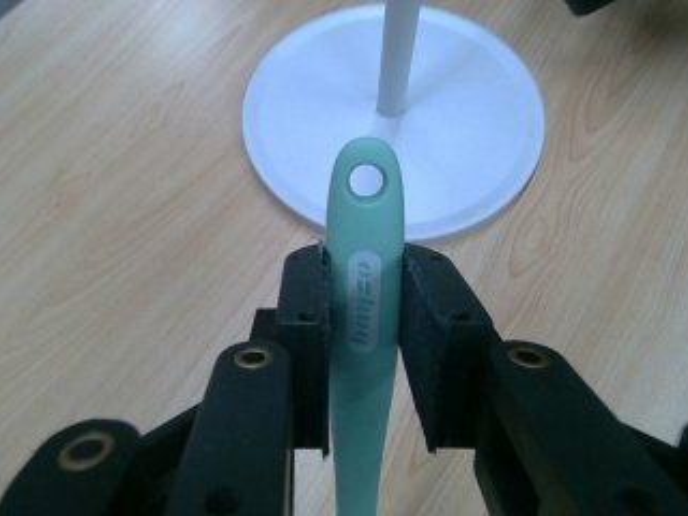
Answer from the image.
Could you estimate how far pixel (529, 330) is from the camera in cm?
Approximately 27.5 cm
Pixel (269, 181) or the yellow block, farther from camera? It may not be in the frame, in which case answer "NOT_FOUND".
NOT_FOUND
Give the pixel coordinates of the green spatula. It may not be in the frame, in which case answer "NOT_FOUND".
(366, 312)
